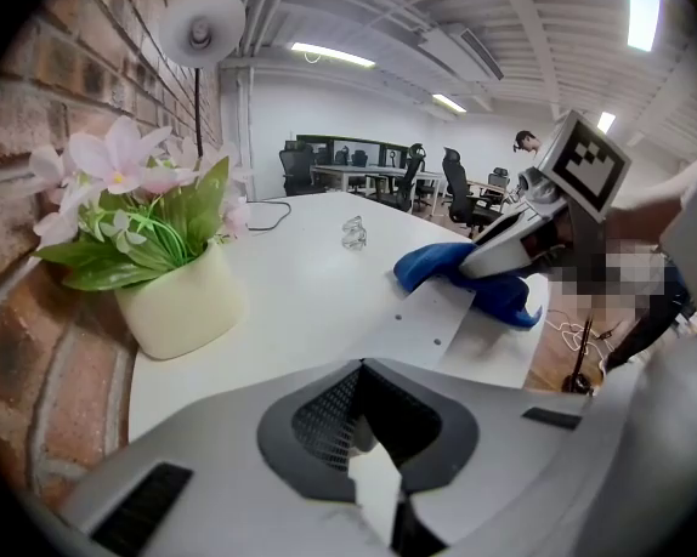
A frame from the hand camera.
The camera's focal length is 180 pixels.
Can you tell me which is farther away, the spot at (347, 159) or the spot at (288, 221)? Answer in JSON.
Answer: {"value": "spot at (347, 159)"}
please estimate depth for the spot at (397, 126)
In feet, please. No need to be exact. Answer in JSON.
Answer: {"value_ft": 11}
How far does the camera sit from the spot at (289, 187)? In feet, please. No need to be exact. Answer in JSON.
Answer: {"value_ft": 8}
